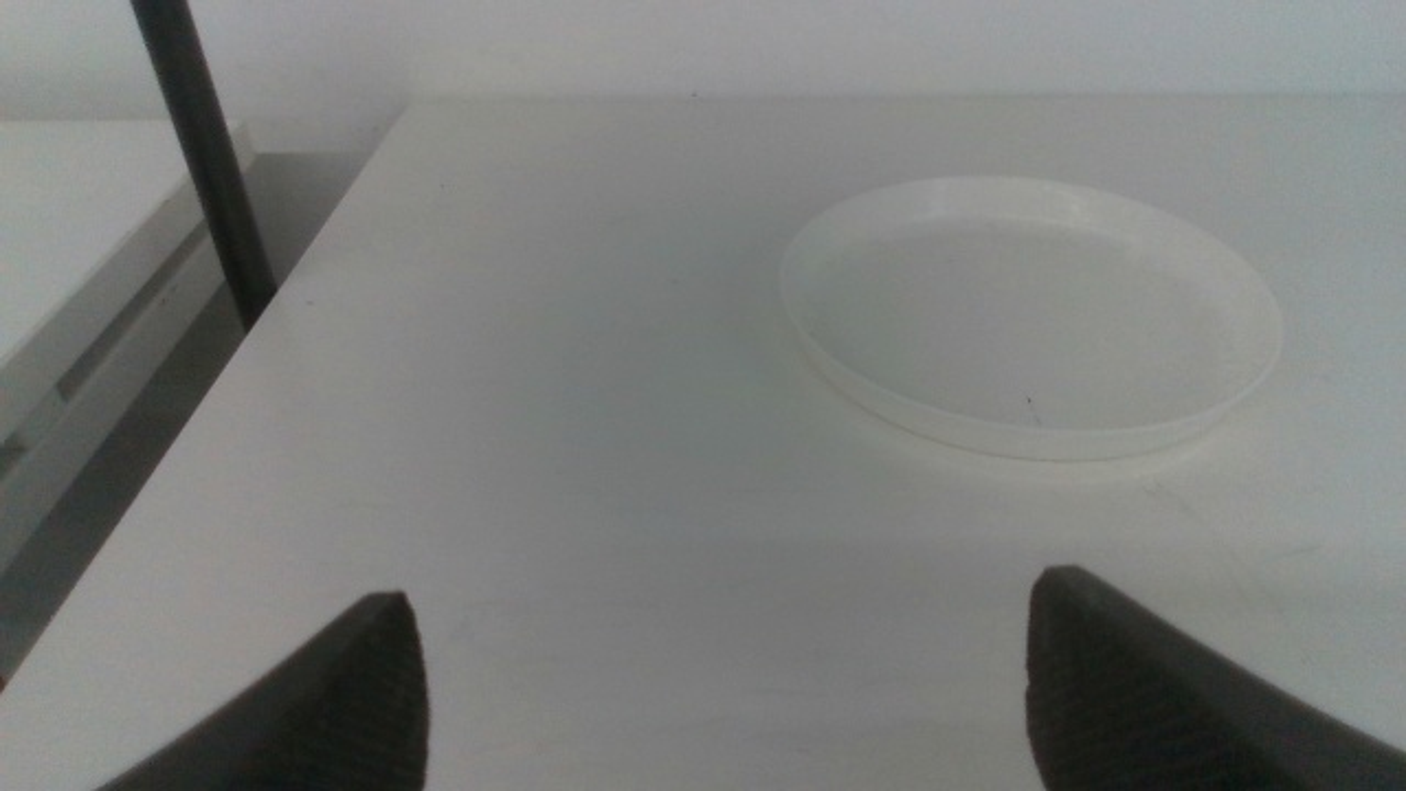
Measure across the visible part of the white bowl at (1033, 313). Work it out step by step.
Physical size: about 18.1 cm
Edges: (781, 270), (1270, 368)
Apparent size = sqrt((1270 - 781)^2 + (368 - 270)^2) = 499 px
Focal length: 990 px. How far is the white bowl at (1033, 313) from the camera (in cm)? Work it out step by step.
Depth = focal length * physical size / apparent size = 990 * 18.1 / 499 = 35.9 cm
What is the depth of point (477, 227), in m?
0.469
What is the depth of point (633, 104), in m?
0.589
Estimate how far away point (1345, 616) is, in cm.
28.0
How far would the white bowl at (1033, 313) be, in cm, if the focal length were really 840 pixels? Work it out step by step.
Depth = focal length * physical size / apparent size = 840 * 18.1 / 499 = 30.5 cm
